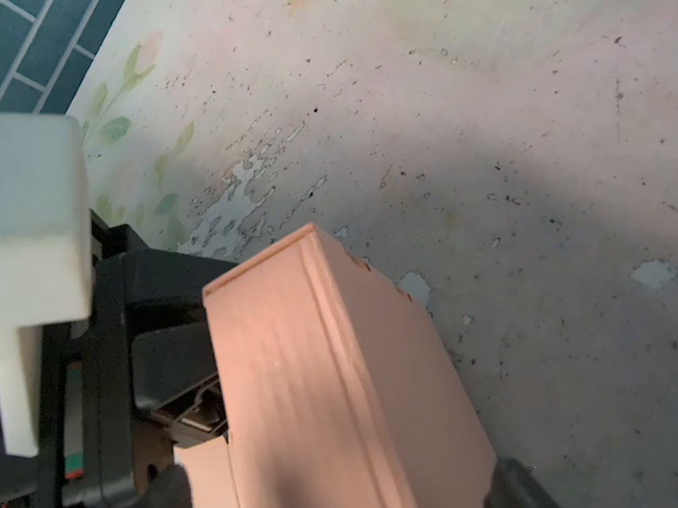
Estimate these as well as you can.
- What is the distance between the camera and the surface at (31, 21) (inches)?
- 20.4 in.
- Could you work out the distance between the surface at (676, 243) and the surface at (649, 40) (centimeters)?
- 8.7 cm.
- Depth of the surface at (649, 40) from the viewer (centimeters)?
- 20.0 cm.
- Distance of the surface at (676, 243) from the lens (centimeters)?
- 17.9 cm.
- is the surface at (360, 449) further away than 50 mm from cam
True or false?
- True.
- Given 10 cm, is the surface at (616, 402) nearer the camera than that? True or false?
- False.
